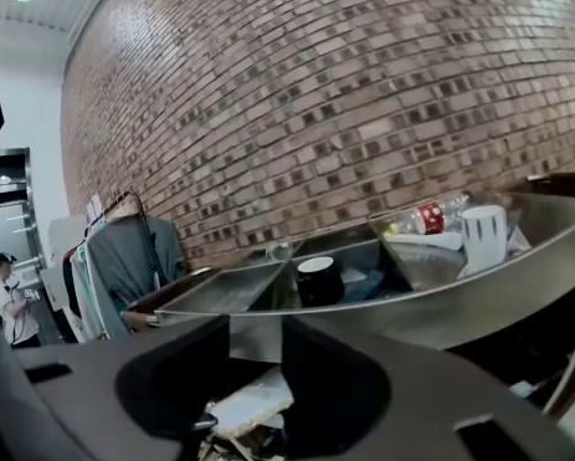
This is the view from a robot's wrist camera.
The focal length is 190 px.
what is distance between the spot at pixel 323,256 and the clothes rack at pixel 127,254
Report lengths in cm.
82.0 cm

Is the spot at pixel 116,242 or the spot at pixel 323,256 the nearer one?
the spot at pixel 323,256

So how far away from us is the clothes rack at pixel 127,254 in this picture? Report lengths in cm.
65.2 cm

Q: distance between the spot at pixel 313,112 and the spot at pixel 296,148? Report lengths in cm.
14.4 cm

How much distance separates the camera from the spot at pixel 342,60? Report lengths in cm.
52.5 cm

Figure out whether the spot at pixel 313,112 or the spot at pixel 82,184 is nearer the camera.
the spot at pixel 313,112

